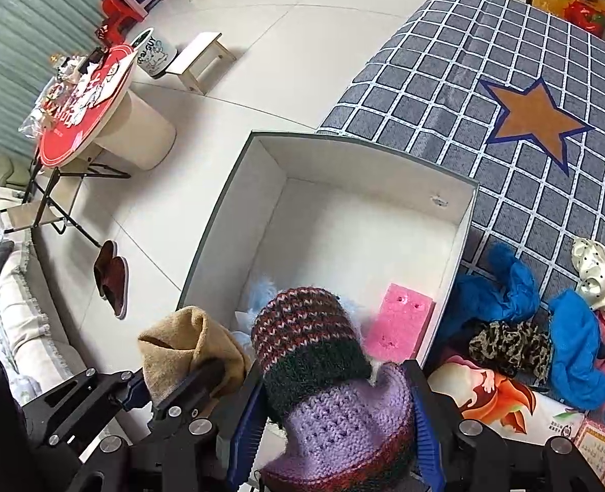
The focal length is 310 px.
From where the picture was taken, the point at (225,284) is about 0.30 m away.
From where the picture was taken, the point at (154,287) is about 1.10 m away.
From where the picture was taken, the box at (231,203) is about 0.28 m away.
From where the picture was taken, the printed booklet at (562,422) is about 0.15 m away.
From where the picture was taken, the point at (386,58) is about 0.36 m away.
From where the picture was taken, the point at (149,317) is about 1.08 m away.
